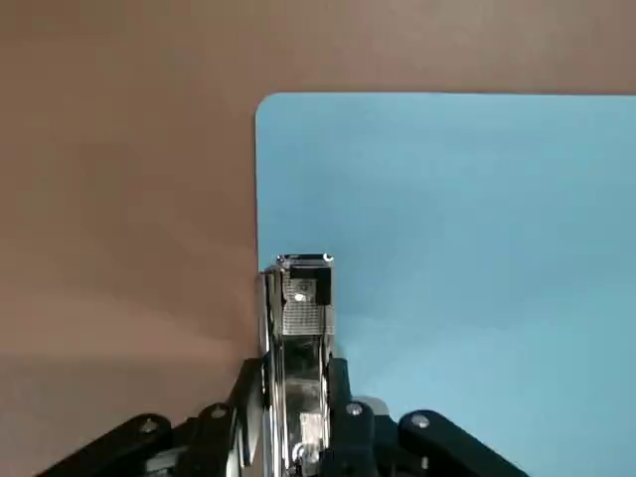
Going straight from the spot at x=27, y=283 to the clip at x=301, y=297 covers 0.106 metres.
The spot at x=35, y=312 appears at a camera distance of 0.148 metres.
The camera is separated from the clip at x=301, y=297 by 0.146 metres.
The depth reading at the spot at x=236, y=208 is 0.148 metres.
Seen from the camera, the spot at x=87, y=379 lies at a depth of 0.152 metres.
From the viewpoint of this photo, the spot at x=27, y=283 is 0.147 metres away.
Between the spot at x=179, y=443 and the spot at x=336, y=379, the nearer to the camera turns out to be the spot at x=179, y=443.
